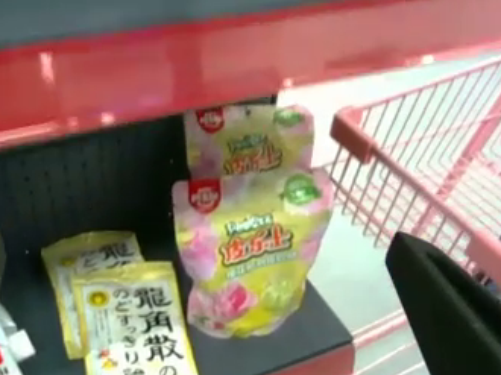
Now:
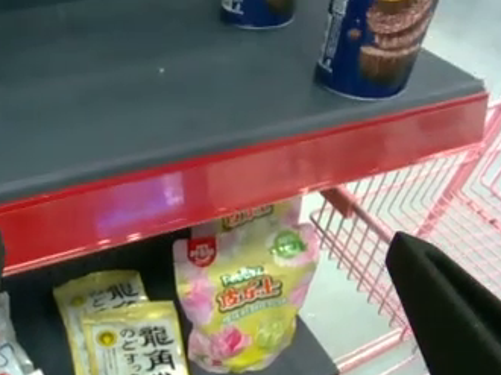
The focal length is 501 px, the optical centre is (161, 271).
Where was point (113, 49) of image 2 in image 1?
out of view
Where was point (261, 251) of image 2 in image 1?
[271, 197]
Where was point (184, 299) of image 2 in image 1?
[184, 250]
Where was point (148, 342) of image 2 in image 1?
[143, 303]
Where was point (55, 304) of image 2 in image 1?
[43, 264]
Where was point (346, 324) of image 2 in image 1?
[351, 305]
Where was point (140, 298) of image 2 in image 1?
[135, 258]
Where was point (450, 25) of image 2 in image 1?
hidden
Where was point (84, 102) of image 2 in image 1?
out of view
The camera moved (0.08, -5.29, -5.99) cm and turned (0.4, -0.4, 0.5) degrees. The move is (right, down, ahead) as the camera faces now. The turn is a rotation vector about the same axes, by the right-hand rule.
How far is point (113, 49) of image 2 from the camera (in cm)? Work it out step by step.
Match in image 1: out of view, so can't triangulate
Depth ≈ 41.1 cm
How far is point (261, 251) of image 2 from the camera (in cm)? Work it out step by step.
Match in image 1: (271, 197)
Lens distortion: small
With the camera's turn undone = (271, 197) rotated by (-0.4, 0.4, -0.5) degrees = (274, 199)
Shift in y = 199 − 251 = -52 px
Pixels from centre = 199 − 271 = -72 px
Depth = (focal length × move down − pixels from centre × move ahead) / shift = (501 × (-5.29) − (-72) × (-5.99)) / (-52) = (-2650.29 − 431.28) / (-52) = -3081.57 / (-52) = 59.3 cm
